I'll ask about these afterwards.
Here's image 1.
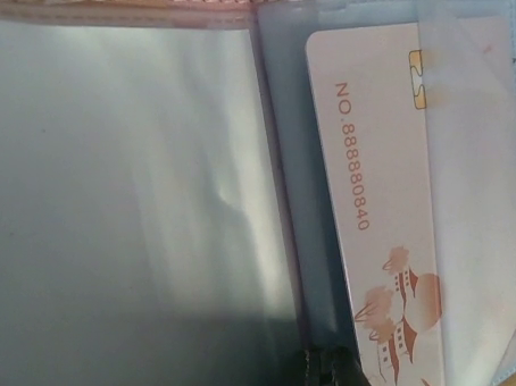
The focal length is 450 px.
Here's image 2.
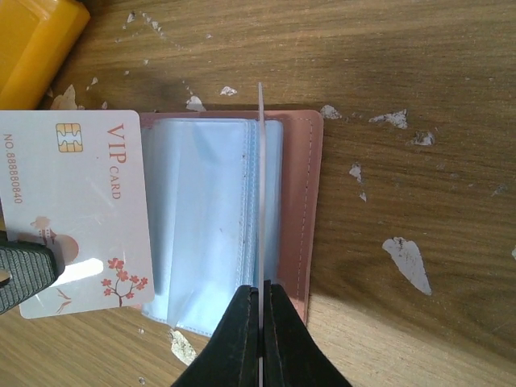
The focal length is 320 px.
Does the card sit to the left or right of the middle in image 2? Left
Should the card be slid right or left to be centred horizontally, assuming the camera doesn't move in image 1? Left
